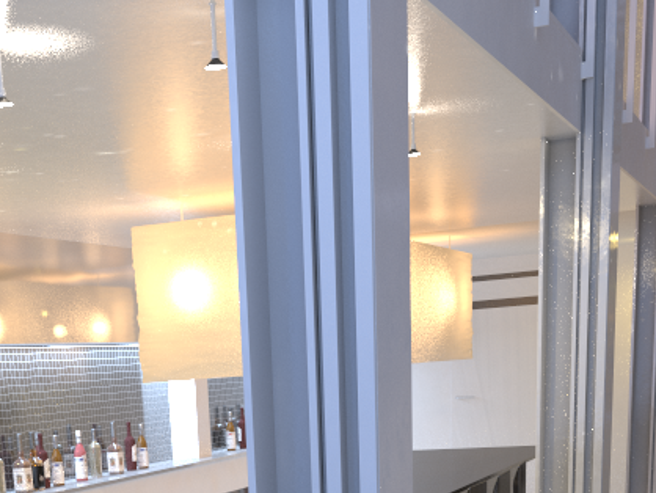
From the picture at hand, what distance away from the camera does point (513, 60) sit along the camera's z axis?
262cm

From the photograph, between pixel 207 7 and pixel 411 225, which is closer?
pixel 207 7

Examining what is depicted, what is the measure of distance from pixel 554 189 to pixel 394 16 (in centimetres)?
184

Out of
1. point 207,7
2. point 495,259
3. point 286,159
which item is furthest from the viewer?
point 495,259

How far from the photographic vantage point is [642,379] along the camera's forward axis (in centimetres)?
512

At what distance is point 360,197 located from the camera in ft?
5.03

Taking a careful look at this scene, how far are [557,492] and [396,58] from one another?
1.95 metres

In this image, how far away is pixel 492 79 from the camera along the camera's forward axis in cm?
264

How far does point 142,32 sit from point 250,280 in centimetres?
61

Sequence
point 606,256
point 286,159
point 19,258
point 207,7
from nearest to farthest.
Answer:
1. point 286,159
2. point 207,7
3. point 606,256
4. point 19,258

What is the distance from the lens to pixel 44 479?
440 centimetres

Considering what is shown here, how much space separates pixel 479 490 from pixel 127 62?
77.0 inches

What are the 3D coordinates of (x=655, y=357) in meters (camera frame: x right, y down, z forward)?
(1.18, 0.40, 5.04)

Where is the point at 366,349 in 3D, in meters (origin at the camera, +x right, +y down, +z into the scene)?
(0.04, 0.11, 1.52)

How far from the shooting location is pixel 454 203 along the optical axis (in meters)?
4.57

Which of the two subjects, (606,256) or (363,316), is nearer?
(363,316)

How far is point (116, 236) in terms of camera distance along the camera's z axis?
4.72m

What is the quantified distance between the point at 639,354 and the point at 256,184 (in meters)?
3.74

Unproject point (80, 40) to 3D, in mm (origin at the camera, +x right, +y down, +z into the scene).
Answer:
(-356, -276, 2081)

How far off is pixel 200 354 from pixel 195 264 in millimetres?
235

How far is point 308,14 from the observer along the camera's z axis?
1.58 m

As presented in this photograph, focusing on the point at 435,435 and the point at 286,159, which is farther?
the point at 435,435

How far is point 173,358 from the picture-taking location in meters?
3.83
